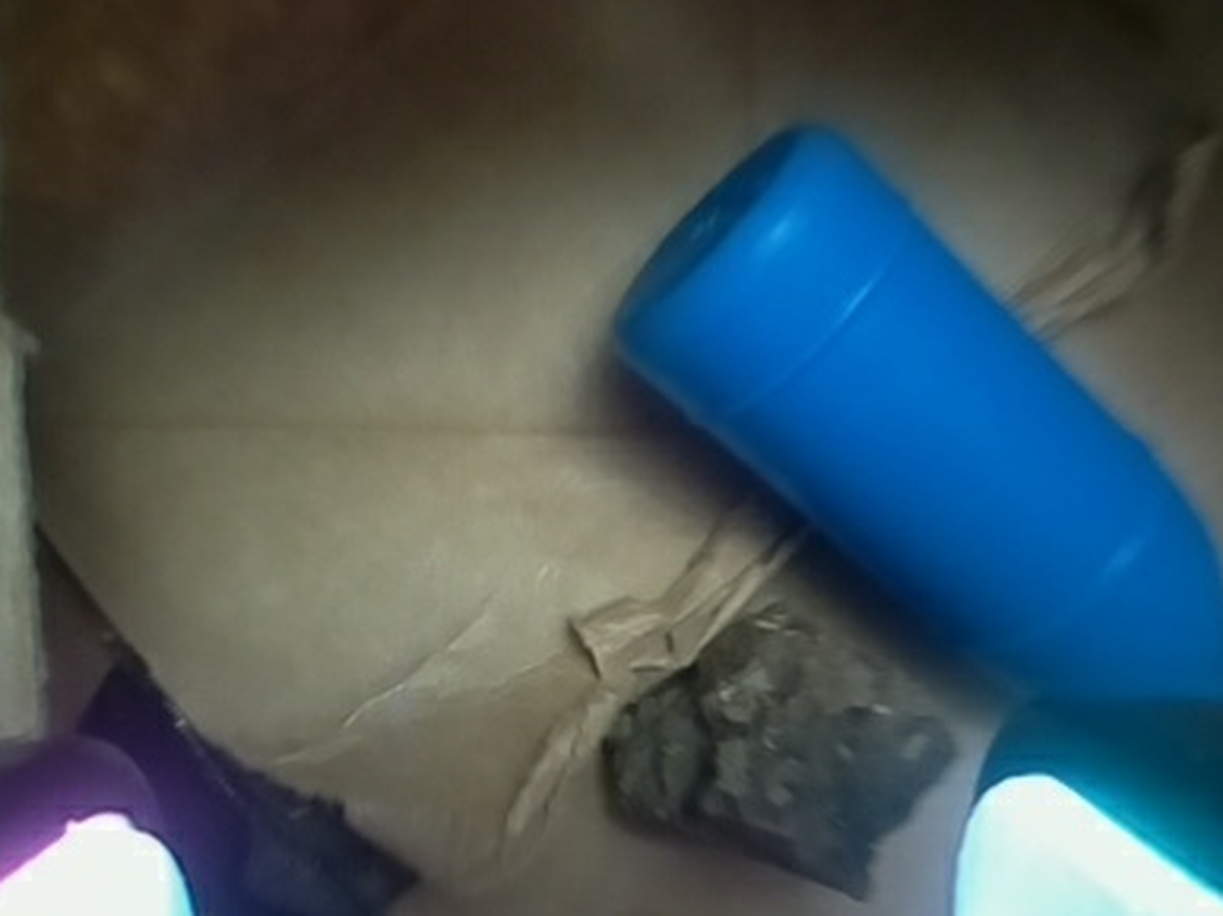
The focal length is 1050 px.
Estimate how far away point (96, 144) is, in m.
0.128
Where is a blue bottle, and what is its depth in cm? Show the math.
Pixel: (800, 315)
Endpoints: (863, 562), (1061, 364)
Span in pixels = sqrt((1061 - 863)^2 + (562 - 364)^2) = 280 px
True span: about 3.0 cm
Distance = focal length * true span / span in pixels = 1050 * 3.0 / 280 = 11.2 cm
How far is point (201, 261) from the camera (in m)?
0.137
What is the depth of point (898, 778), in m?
0.119
